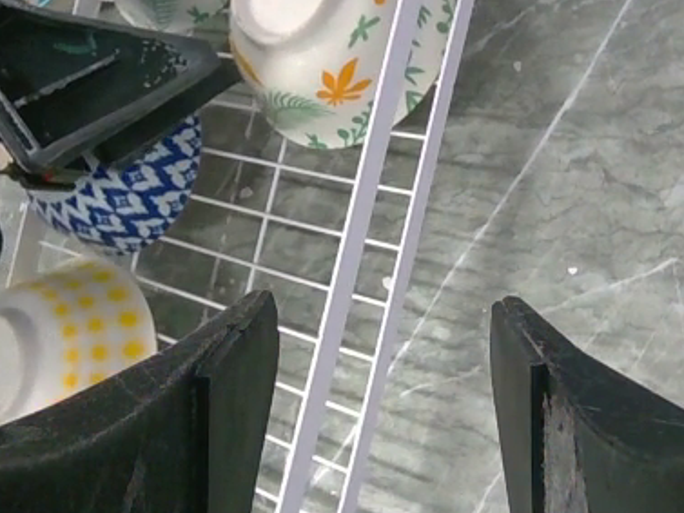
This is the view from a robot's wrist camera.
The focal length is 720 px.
<question>Should a planner that only sees the left half of the picture be able to grasp the blue-and-white bowl at (117, 211)?</question>
<answer>yes</answer>
<question>Which way should the yellow sun-patterned bowl at (60, 332) slide to reach the farther side edge of the photo, right or left?</question>
<answer>right</answer>
<question>Suppose you stand behind the camera facing the same way. Which shoulder, right or left, is the blue-and-white bowl at (117, 211) farther from?</question>
<answer>right</answer>
